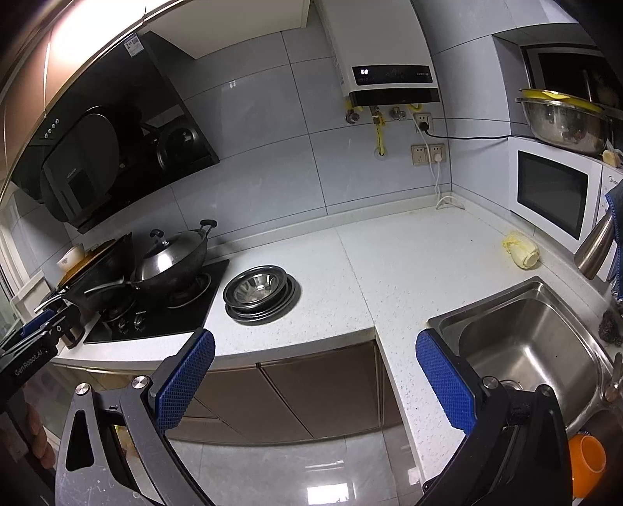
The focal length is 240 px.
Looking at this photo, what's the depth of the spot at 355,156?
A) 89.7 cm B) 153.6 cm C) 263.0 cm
A
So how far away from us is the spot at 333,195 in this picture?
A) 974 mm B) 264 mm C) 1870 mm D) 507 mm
A
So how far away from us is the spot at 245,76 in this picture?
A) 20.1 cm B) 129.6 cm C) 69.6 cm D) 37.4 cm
C
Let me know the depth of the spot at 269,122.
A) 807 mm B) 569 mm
A
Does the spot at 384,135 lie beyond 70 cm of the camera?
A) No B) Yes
B
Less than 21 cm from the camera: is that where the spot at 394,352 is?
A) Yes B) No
B
